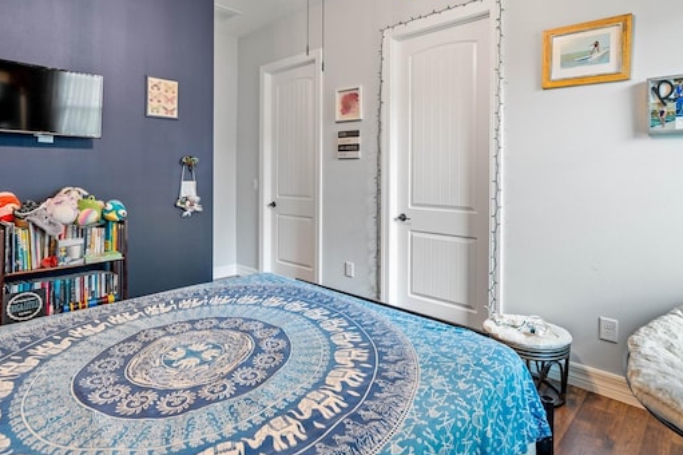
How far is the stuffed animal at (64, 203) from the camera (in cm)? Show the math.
Endpoints: (77, 186), (60, 224)
Actual span ≈ 23.3 cm
Apparent span = √((77 − 60)² + (224 − 186)²) = 42 px
Focal length ≈ 400 px
Depth = focal length × actual span / apparent span = 400 × 23.3 / 42 = 221.9 cm
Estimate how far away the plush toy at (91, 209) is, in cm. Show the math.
Endpoints: (90, 195), (90, 225)
Actual span ≈ 18.0 cm
Apparent span = 225 − 195 = 30 px
Depth = focal length × actual span / apparent span = 400 × 18.0 / 30 = 240.0 cm
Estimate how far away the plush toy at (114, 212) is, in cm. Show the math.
Endpoints: (102, 211), (127, 211)
Actual span ≈ 15.8 cm
Apparent span = 127 − 102 = 25 px
Depth = focal length × actual span / apparent span = 400 × 15.8 / 25 = 252.8 cm
